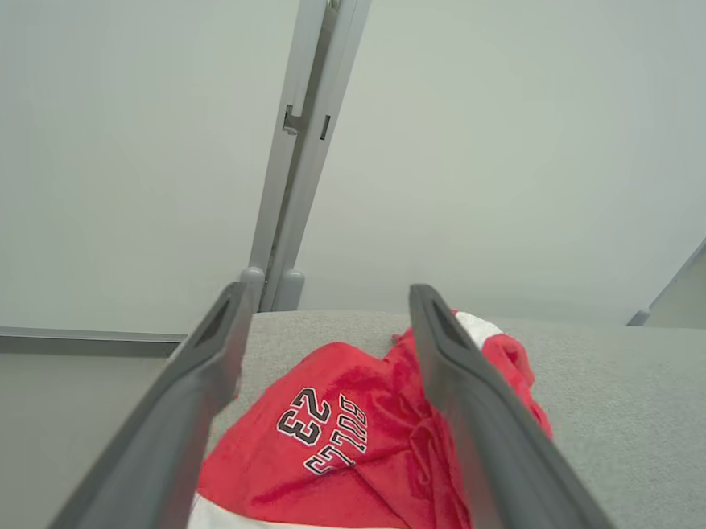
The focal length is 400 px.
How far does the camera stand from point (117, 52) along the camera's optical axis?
47.3cm

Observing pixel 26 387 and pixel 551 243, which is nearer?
pixel 26 387

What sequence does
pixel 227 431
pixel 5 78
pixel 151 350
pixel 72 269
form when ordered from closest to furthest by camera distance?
pixel 227 431
pixel 5 78
pixel 72 269
pixel 151 350

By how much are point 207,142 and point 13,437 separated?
0.51 meters

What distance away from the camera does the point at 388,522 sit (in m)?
0.23

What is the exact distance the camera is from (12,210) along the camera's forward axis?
1.675ft

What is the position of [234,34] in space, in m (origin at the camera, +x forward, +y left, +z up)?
(0.507, 0.149, 0.289)

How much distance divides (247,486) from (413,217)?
0.54 metres

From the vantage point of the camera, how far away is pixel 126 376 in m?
0.65

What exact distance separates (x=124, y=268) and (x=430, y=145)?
51.3 cm

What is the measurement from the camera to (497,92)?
63.8cm

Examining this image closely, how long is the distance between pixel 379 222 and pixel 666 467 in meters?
0.47

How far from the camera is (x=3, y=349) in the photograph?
2.036 feet

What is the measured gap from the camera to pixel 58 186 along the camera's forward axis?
516 mm

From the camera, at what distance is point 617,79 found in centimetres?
68.5

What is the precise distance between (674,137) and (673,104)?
64 mm

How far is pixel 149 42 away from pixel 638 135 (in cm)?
79.3

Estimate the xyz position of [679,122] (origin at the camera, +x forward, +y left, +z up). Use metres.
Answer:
(0.758, -0.578, 0.252)

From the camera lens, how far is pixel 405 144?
2.083ft

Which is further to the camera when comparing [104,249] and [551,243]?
[551,243]

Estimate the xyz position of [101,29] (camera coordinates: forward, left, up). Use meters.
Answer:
(0.458, 0.295, 0.279)

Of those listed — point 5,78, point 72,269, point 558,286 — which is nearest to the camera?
point 5,78

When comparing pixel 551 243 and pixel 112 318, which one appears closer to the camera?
pixel 112 318
